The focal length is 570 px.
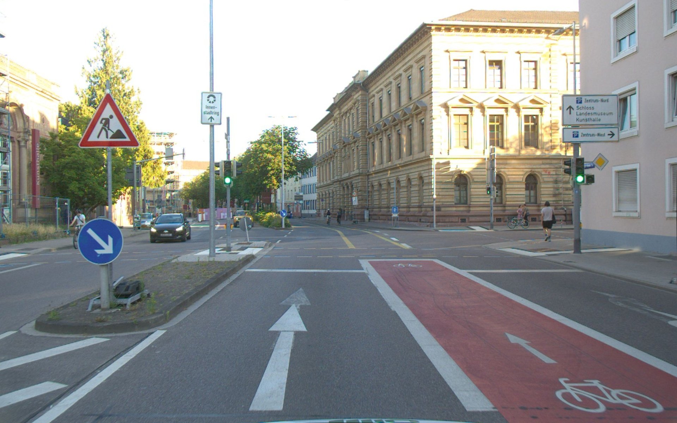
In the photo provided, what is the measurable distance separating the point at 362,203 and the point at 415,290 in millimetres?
58785

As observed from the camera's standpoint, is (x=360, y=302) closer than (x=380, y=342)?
No

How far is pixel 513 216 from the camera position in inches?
1781

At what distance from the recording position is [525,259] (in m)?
17.4

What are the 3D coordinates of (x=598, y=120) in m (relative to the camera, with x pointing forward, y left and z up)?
(19.09, -8.54, 2.81)

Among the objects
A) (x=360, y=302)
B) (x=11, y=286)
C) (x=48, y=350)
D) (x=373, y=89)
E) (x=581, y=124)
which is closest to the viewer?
(x=48, y=350)

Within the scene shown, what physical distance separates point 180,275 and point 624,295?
346 inches

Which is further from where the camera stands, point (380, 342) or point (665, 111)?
point (665, 111)

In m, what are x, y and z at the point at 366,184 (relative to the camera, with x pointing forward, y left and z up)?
(69.75, -2.80, 2.79)

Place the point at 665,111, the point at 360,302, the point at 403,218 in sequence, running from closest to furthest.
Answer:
the point at 360,302, the point at 665,111, the point at 403,218

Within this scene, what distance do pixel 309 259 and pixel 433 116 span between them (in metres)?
33.1

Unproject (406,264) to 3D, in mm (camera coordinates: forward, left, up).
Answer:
(15988, -1749, -1514)

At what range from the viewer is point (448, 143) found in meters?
48.5

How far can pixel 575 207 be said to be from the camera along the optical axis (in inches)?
897

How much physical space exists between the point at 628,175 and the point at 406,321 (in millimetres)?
15347

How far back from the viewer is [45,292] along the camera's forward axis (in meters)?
11.0

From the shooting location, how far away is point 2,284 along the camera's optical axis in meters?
12.7

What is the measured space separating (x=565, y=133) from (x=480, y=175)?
29851 millimetres

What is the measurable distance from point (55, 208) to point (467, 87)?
33.6 meters

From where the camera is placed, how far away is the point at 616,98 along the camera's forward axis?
19.1 metres

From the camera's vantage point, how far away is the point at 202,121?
1649cm

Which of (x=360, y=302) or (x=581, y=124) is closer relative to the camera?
(x=360, y=302)

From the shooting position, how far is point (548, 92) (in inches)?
1944
